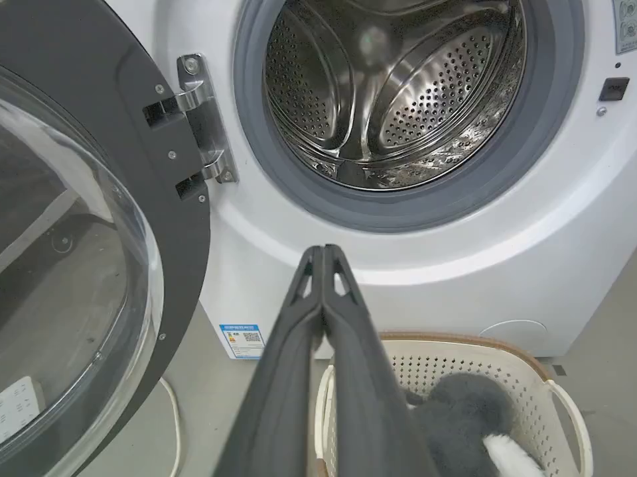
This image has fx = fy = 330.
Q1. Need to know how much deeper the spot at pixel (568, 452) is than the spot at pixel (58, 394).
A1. 6.8 centimetres

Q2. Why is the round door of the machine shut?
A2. The round door isn't shut; it is swung wide open to the left.

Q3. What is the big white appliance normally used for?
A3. It is a washing machine, normally used for cleaning clothes and other laundry.

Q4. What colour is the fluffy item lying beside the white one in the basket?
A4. Dark grey

